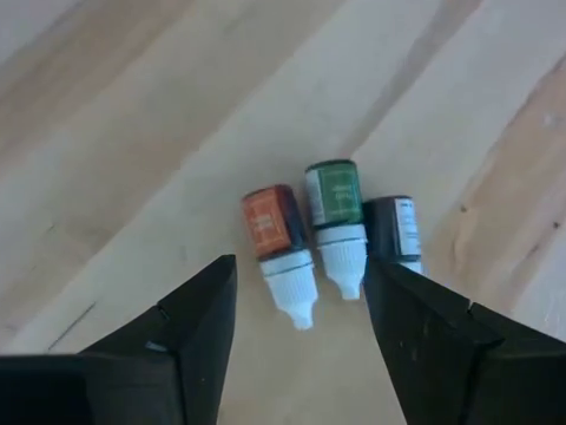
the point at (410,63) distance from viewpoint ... 168 millimeters
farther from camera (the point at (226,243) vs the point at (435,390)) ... the point at (226,243)
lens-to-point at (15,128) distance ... 135 millimeters
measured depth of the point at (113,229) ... 134 millimeters
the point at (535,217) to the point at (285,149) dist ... 108 millimeters
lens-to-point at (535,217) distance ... 162 millimeters
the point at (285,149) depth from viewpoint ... 150 millimeters
